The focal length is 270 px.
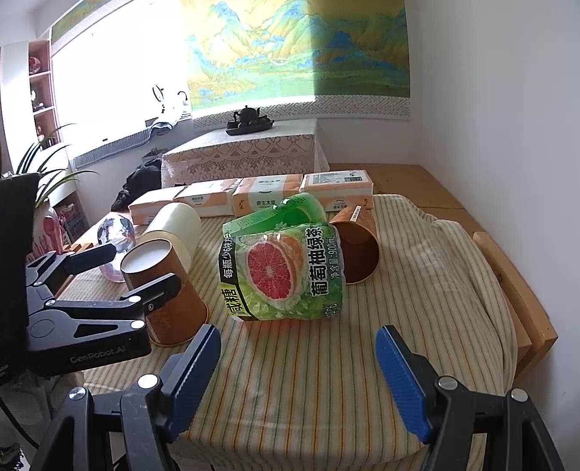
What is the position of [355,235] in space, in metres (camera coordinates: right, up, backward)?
(0.064, 0.001, -0.258)

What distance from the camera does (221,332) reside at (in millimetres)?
235

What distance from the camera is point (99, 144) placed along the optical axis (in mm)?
1931

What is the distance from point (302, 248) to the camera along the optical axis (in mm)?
200

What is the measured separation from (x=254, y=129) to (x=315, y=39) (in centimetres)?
80.2

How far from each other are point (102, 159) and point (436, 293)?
8.347 ft

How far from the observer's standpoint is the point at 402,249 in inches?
12.34

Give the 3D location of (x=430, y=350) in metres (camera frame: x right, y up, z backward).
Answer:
(0.117, -0.094, -0.182)

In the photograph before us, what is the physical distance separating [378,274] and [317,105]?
5.175 feet

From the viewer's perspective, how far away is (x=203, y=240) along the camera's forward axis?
0.389 m

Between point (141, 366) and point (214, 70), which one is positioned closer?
point (141, 366)

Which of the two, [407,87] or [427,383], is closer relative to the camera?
[427,383]

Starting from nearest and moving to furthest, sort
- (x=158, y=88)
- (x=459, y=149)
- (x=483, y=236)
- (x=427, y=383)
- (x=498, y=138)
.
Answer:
(x=427, y=383), (x=483, y=236), (x=498, y=138), (x=459, y=149), (x=158, y=88)

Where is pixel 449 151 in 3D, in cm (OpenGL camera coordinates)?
(85.6, 47.5, -120.6)

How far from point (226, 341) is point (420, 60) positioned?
188.7 cm

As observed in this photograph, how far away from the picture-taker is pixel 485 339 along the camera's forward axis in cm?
18.1

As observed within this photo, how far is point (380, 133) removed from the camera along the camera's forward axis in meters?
1.620

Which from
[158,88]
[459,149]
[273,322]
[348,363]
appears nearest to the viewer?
[348,363]

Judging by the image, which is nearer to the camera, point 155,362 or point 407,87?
point 155,362

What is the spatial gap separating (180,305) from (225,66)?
1.769m

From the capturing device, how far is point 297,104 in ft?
5.207

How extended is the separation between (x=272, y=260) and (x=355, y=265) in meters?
0.105

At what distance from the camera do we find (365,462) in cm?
12.6
